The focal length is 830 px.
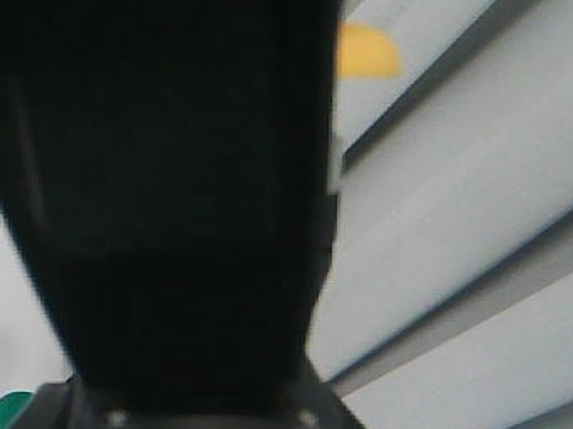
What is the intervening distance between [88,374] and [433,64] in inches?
18.97

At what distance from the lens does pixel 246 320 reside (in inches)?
3.49

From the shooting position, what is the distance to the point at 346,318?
59.0 centimetres

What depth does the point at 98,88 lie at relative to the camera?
0.07m

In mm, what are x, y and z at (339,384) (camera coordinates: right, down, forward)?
(39, 125, 616)

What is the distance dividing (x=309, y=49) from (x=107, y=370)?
0.04 meters

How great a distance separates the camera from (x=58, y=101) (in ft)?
0.21

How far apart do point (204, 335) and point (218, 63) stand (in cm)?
3.4

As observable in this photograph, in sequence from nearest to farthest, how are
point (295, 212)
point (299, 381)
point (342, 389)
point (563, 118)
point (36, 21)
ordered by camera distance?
point (36, 21) < point (295, 212) < point (299, 381) < point (563, 118) < point (342, 389)

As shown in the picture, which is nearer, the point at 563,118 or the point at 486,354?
the point at 563,118

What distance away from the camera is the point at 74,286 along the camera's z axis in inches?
3.19

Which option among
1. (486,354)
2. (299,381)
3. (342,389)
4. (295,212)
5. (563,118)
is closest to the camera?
(295,212)

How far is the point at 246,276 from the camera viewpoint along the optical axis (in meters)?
0.08

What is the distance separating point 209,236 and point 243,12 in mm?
24

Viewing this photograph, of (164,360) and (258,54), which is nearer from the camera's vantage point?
(258,54)

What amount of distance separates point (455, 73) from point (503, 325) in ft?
0.54

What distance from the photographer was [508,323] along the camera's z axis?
1.628ft

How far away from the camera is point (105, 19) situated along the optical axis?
60 mm

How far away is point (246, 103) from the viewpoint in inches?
2.71

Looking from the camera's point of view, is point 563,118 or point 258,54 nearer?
point 258,54

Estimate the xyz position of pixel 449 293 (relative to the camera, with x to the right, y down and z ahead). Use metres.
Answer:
(0.102, 0.050, 0.543)

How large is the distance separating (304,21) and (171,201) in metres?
0.02

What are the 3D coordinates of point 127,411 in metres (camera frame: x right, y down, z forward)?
(-0.018, 0.023, 0.093)
